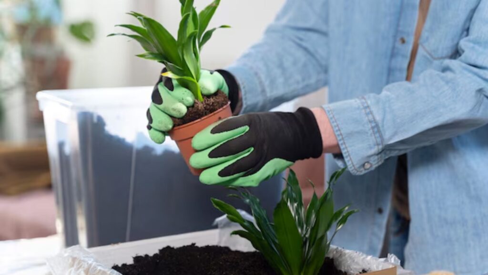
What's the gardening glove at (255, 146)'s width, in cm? It's about 9.3 cm across.
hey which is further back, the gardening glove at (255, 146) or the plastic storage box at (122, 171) The plastic storage box, it's more distant.
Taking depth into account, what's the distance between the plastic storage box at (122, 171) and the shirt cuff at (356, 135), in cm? I get 41.5 cm.
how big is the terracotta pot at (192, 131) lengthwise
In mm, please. close to 95 mm
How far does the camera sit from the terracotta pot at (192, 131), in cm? I'd say 116.1 cm.
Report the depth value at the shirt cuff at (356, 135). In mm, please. Somewhere near 1264 mm.
